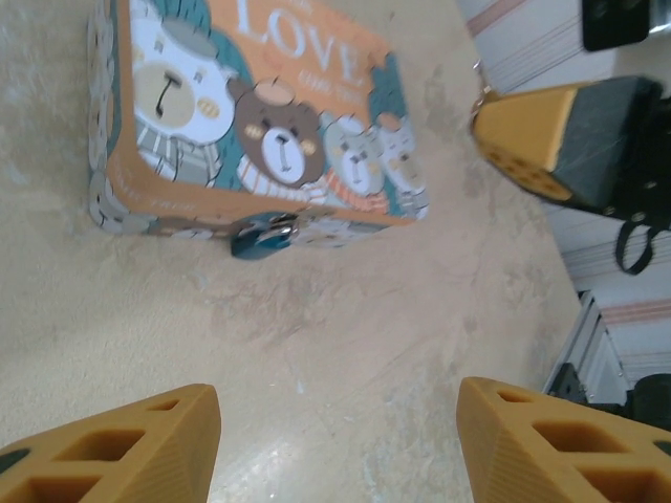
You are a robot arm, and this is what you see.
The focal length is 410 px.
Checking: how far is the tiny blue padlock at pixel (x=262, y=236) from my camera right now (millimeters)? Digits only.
219
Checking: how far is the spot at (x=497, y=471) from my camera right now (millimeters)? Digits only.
74
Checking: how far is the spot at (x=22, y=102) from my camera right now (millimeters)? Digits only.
185
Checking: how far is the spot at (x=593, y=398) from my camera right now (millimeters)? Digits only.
555
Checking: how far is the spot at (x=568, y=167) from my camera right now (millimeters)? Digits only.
187
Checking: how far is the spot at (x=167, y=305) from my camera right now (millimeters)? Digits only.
206
